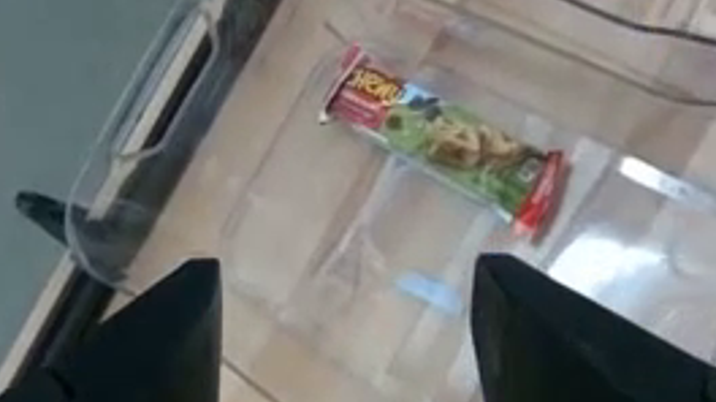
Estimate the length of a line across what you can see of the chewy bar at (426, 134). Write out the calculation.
Actual size ≈ 12.2 cm
Opposite edges: (334, 86), (560, 204)
Size in the image = √((560 - 334)² + (204 - 86)²) = 255 px
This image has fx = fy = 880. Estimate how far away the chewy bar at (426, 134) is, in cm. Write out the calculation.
Depth = focal length · actual size / size in the image = 880 · 12.2 / 255 = 42.1 cm
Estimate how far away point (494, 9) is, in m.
0.43
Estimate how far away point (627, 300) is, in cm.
36.6
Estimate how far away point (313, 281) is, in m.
0.43
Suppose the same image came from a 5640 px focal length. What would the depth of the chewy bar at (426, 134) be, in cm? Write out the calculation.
Depth = focal length · actual size / size in the image = 5640 · 12.2 / 255 = 269.8 cm
